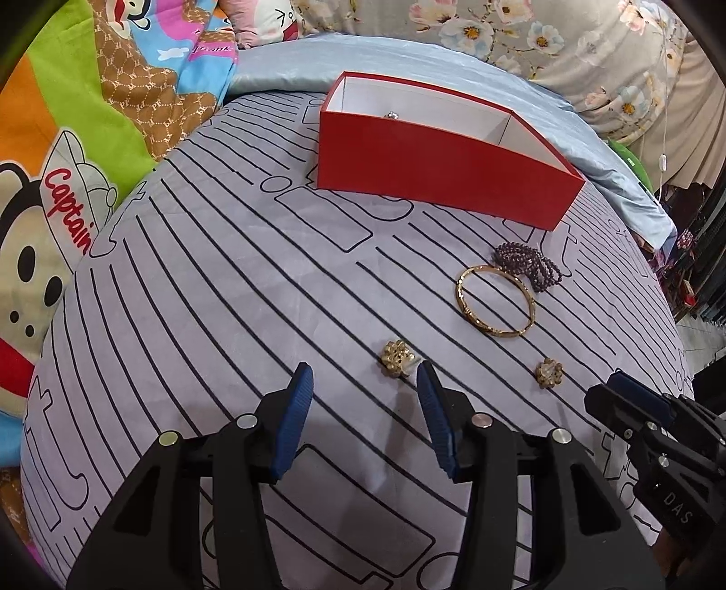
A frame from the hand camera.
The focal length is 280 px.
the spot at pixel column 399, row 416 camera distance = 0.122 metres
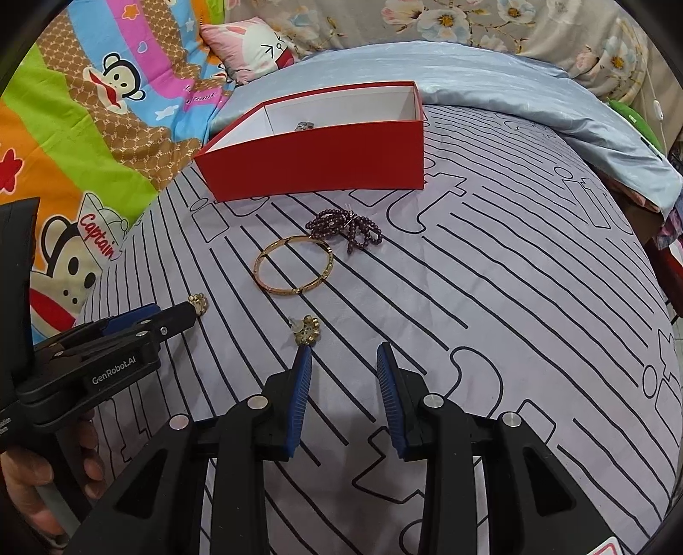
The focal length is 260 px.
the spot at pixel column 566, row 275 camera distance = 0.141 metres
